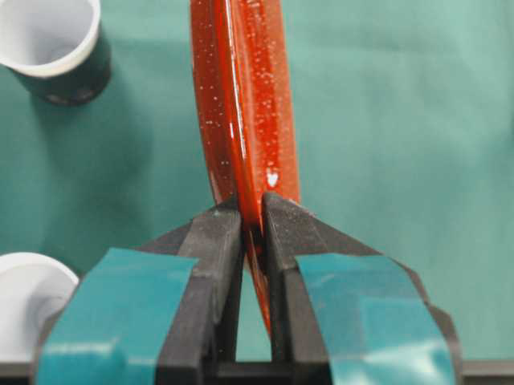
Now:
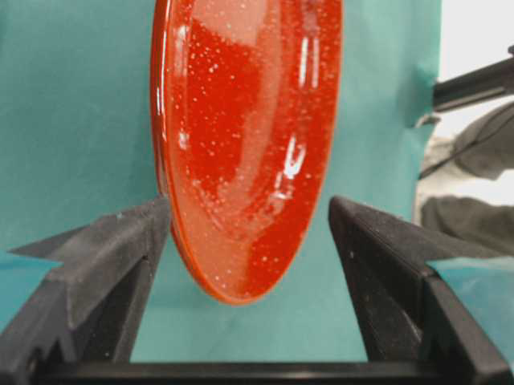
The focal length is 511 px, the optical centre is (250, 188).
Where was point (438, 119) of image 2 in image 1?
out of view
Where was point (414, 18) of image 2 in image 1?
[495, 35]
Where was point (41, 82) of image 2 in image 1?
[171, 170]
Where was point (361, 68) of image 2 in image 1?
[451, 95]
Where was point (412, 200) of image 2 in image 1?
out of view
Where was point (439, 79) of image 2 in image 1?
out of view
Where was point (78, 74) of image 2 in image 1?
[199, 157]
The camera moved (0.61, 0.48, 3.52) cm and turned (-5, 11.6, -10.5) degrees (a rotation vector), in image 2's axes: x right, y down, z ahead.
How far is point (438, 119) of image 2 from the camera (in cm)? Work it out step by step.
In image 1: out of view, so can't triangulate
Depth by eye ≈ 42.2 cm
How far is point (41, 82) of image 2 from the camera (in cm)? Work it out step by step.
In image 1: (171, 170)
Lens distortion: small
Without the rotation = (171, 170) rotated by (5, -11.6, 10.5) degrees = (69, 98)
Shift in x = 69 - 41 = 28 px
Pixels from centre = 69 - 250 = -181 px
Depth = (focal length × move right - pixels from centre × move ahead) / shift = (511 × 0.61 - (-181) × 3.52) / 28 = (311.71 - (-637.12)) / 28 = 948.83 / 28 = 33.9 cm
